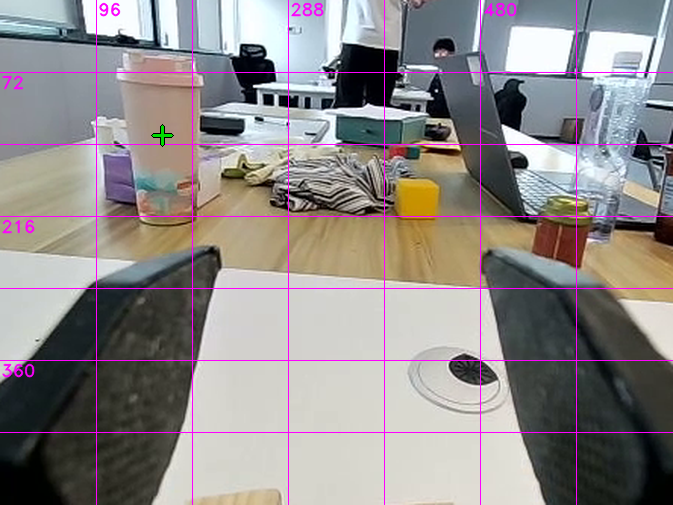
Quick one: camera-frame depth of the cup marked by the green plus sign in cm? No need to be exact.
50 cm

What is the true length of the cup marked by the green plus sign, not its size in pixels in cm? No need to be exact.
18 cm

